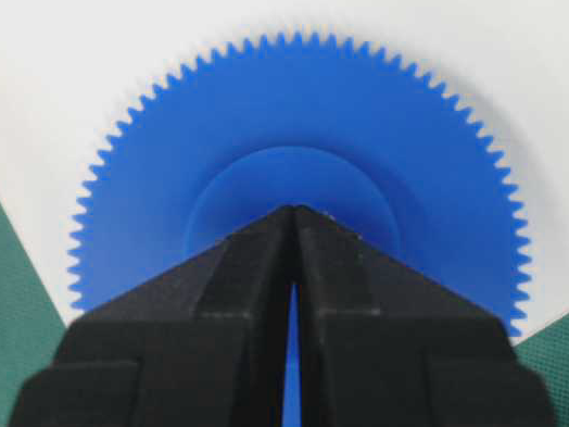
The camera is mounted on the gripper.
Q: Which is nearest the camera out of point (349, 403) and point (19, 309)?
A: That would be point (349, 403).
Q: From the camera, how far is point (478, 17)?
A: Approximately 7.4 in.
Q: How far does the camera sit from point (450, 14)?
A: Depth: 7.5 in.
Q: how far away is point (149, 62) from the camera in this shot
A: Maybe 8.1 in.
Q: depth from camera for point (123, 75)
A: I'd say 8.1 in.
